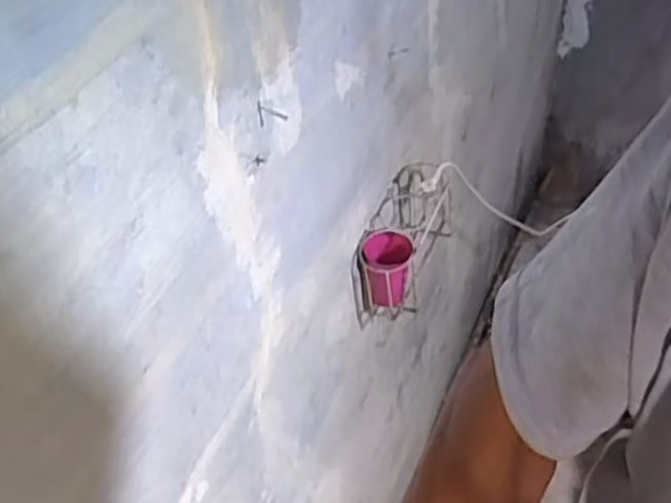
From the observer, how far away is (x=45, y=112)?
48.6 centimetres

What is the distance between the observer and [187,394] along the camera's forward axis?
2.493 ft

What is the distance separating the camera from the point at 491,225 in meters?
2.218

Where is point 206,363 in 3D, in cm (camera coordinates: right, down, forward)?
(-13.7, 11.9, 78.2)

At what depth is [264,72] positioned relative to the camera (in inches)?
28.77

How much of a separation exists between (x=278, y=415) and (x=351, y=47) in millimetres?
494

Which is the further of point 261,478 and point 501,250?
point 501,250

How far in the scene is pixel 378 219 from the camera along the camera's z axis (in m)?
1.190

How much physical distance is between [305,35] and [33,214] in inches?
15.93

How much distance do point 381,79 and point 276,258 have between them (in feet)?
1.110

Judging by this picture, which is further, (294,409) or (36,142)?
(294,409)

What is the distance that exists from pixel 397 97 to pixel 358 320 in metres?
0.379

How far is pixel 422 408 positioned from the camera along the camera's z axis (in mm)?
1929

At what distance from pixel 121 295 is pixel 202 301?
0.441 feet

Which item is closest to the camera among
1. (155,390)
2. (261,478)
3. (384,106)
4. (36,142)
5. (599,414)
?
(599,414)

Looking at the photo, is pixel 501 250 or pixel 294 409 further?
pixel 501 250

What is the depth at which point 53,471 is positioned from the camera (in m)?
0.580

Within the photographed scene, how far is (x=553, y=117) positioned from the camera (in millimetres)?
2623

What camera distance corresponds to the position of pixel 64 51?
489mm

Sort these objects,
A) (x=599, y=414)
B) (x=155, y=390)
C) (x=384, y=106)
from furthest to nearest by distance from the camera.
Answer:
1. (x=384, y=106)
2. (x=155, y=390)
3. (x=599, y=414)

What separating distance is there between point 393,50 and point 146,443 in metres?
0.637

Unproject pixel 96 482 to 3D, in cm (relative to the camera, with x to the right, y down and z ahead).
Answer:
(-20.8, 20.1, 63.8)

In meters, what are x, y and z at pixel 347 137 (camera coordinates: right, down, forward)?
(0.016, -0.156, 1.012)
